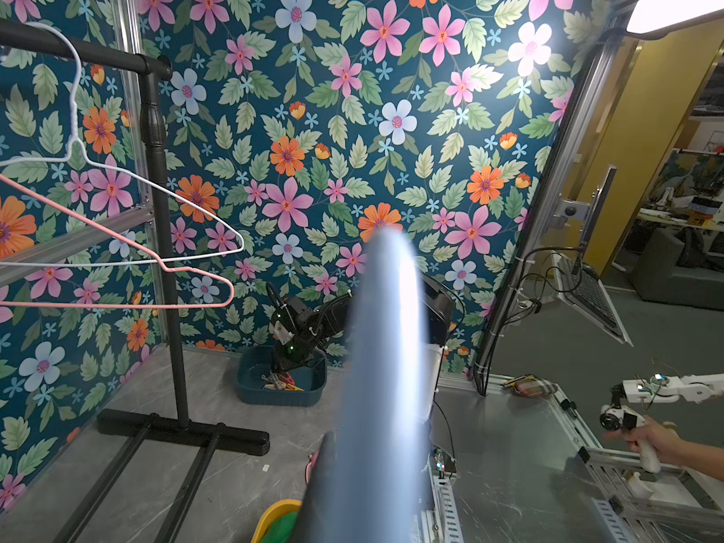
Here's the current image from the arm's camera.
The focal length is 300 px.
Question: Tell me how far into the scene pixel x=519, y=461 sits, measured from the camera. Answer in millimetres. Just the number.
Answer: 77

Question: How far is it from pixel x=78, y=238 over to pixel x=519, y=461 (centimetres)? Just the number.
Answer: 84.2

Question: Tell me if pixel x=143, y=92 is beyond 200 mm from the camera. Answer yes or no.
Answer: Yes.

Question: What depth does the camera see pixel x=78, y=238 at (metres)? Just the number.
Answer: 0.617

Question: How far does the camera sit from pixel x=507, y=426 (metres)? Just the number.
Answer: 0.898

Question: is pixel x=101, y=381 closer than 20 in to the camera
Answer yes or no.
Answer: No.

